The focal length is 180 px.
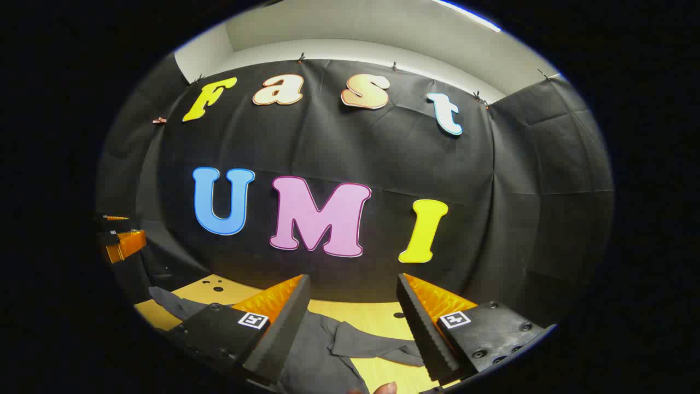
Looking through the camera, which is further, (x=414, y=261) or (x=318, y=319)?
(x=414, y=261)

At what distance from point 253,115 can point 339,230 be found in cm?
67.5

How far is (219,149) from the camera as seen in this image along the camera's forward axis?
1.832ft

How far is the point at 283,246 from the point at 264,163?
0.376 metres

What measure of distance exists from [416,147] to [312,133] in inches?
17.10

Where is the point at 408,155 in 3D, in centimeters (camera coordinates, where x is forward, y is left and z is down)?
(66.8, -23.6, -21.5)

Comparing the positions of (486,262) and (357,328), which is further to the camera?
(486,262)

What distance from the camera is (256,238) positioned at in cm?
61.0

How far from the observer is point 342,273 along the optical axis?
2.164ft

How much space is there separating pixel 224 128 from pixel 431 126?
3.087ft

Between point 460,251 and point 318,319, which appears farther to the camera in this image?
point 460,251

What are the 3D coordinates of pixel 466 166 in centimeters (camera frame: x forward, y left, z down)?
(69.6, -55.6, -19.4)

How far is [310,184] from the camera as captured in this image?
0.635 meters

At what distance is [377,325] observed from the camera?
515 mm

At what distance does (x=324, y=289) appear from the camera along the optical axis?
26.38 inches

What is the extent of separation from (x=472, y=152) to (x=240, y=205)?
1.099 m

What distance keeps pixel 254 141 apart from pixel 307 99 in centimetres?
32.0

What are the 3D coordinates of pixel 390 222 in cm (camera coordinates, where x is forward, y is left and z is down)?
(65.6, -15.0, 9.1)

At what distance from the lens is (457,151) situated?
695mm

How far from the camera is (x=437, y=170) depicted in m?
0.678

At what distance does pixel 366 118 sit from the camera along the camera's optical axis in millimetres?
659
